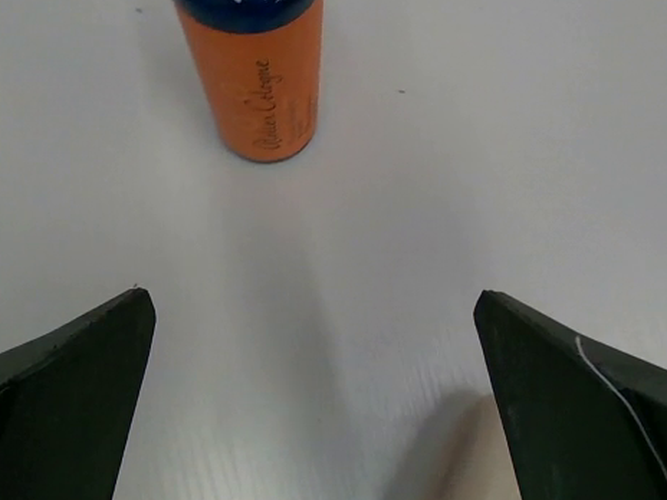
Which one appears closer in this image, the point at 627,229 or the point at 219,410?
the point at 219,410

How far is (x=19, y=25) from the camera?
316mm

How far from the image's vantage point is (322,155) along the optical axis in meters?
0.31

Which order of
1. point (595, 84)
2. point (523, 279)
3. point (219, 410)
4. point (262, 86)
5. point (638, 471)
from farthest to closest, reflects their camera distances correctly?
point (595, 84), point (523, 279), point (219, 410), point (262, 86), point (638, 471)

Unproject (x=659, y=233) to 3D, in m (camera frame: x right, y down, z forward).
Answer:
(0.180, -0.009, 0.309)

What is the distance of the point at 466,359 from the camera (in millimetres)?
287

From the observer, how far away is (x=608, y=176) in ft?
1.03

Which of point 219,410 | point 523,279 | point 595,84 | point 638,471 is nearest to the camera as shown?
point 638,471

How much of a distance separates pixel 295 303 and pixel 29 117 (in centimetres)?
18.0

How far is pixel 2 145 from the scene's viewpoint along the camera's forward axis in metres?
0.30

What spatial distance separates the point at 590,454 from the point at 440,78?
26.8cm

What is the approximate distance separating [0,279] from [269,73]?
18.3cm

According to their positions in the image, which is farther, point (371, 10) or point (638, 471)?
point (371, 10)

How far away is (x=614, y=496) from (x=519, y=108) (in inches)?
10.76

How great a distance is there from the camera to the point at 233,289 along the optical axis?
11.37 inches

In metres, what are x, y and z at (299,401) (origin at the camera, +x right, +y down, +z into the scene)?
(-0.017, 0.075, 0.278)

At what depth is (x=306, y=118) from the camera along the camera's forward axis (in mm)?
268

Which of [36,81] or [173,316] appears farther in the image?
[36,81]

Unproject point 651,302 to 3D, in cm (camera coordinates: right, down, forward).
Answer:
(17.0, 2.8, 30.0)

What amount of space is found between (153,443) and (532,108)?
0.893 feet

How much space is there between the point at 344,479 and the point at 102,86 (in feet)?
0.81

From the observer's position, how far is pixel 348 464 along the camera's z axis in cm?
27.3

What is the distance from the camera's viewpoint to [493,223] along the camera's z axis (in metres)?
0.30
